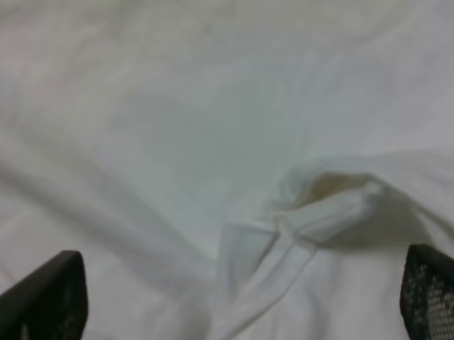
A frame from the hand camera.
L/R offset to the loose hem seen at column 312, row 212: 0.035 m to the right
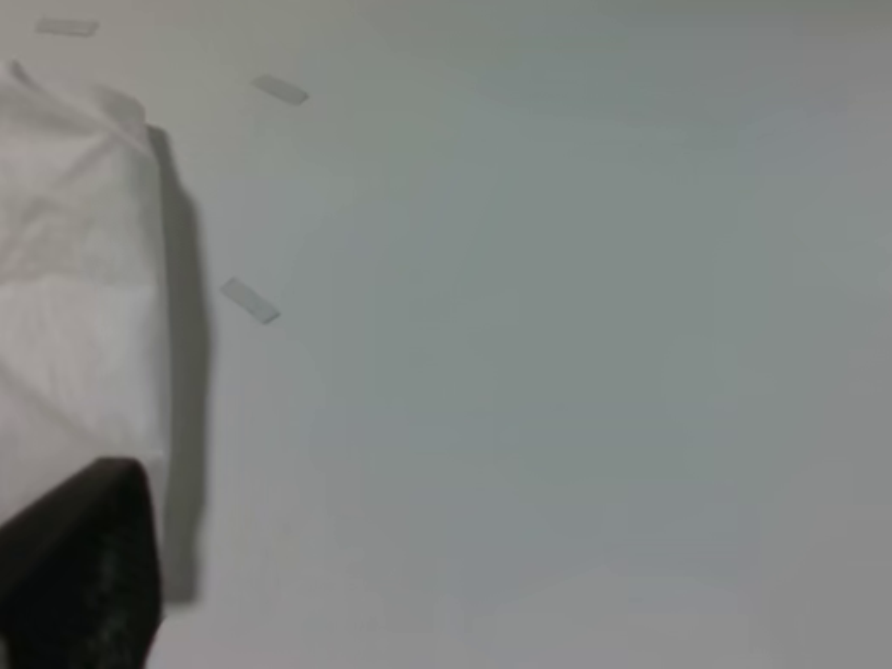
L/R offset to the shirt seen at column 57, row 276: 0.194 m to the left
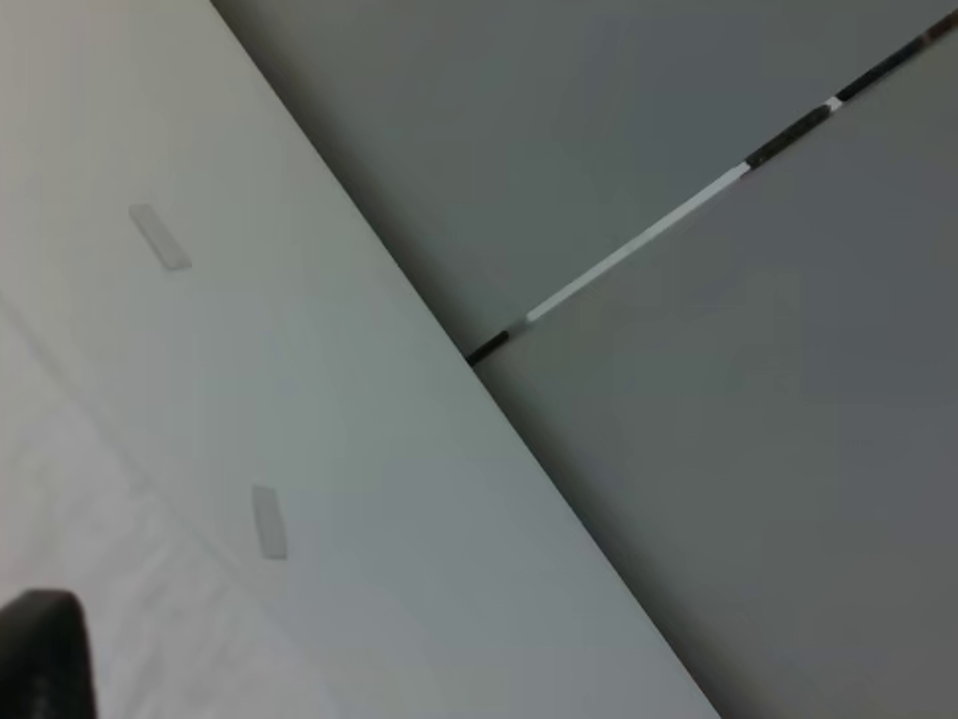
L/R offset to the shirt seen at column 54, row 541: 0.150 m to the left
